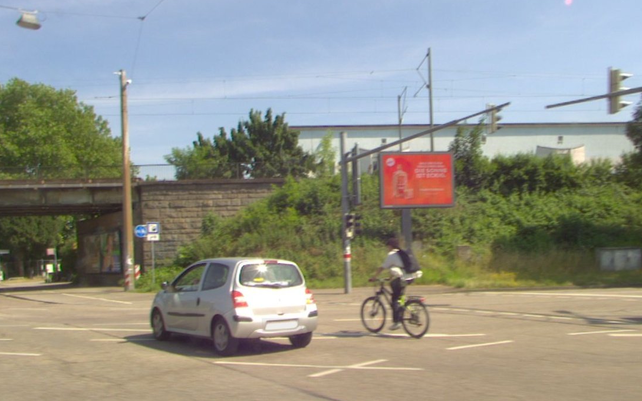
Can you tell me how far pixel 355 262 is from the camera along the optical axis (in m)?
27.8

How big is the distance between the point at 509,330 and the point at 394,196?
61.6 feet

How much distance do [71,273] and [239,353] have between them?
159 ft

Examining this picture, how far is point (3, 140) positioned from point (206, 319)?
73.4 m

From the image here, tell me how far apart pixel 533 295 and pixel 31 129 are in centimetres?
6286

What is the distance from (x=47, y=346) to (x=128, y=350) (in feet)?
4.82

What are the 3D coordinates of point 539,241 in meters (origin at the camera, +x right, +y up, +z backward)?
(11.66, -2.09, -30.34)

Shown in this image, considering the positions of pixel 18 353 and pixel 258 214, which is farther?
pixel 258 214

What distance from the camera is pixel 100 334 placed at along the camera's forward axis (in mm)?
11171

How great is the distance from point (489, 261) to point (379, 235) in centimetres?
589

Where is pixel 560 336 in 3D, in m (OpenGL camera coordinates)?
(4.35, -2.37, -10.16)

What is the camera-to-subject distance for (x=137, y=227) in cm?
3059

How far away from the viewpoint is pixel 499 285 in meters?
23.0

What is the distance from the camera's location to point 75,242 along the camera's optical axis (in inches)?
1990

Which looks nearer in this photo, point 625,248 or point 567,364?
point 567,364

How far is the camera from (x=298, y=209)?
33.7 metres

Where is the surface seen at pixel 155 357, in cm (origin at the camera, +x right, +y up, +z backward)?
(-240, -220, -838)

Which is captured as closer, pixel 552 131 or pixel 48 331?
pixel 48 331

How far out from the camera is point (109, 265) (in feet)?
128

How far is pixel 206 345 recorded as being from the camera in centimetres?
963

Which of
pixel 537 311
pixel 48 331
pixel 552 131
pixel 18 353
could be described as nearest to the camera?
pixel 18 353

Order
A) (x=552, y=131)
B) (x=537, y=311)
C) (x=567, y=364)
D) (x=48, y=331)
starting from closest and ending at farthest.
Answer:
1. (x=567, y=364)
2. (x=48, y=331)
3. (x=537, y=311)
4. (x=552, y=131)

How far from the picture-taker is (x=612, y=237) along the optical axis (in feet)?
102
